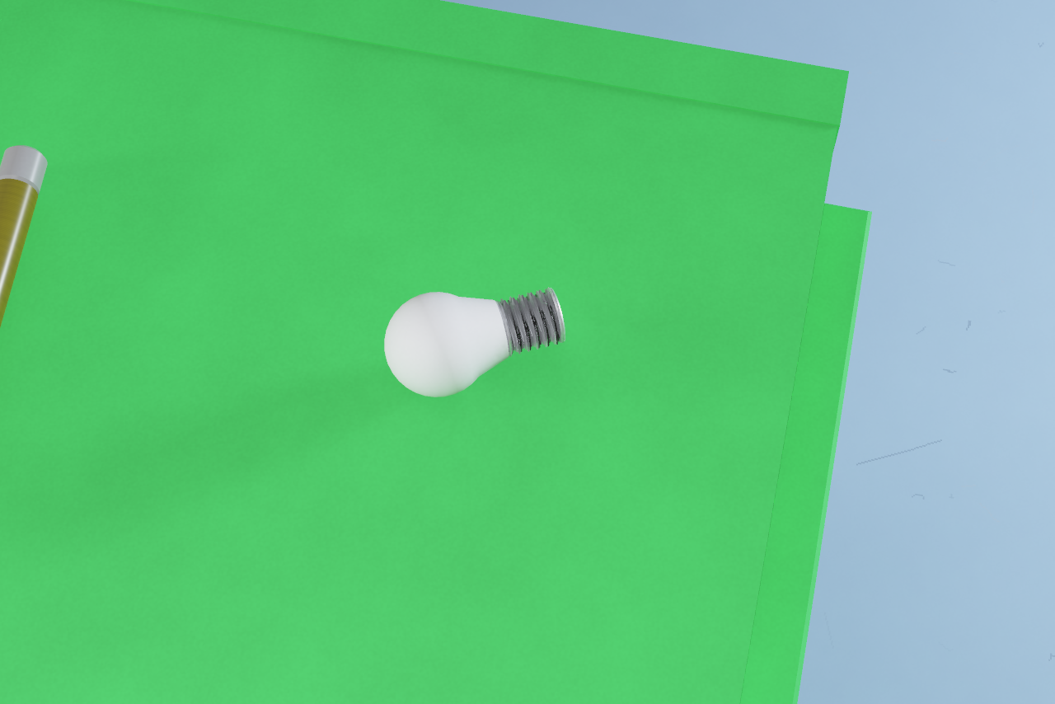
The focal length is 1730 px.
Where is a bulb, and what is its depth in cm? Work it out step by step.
Position in the image: (466, 337)
Edges: (386, 357), (562, 313)
Span in pixels = sqrt((562 - 386)^2 + (357 - 313)^2) = 181 px
Real span: about 3.6 cm
Distance from the camera = focal length * real span / span in pixels = 1730 * 3.6 / 181 = 34.4 cm
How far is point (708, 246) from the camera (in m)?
0.370
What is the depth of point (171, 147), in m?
0.384
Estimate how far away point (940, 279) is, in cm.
85.9
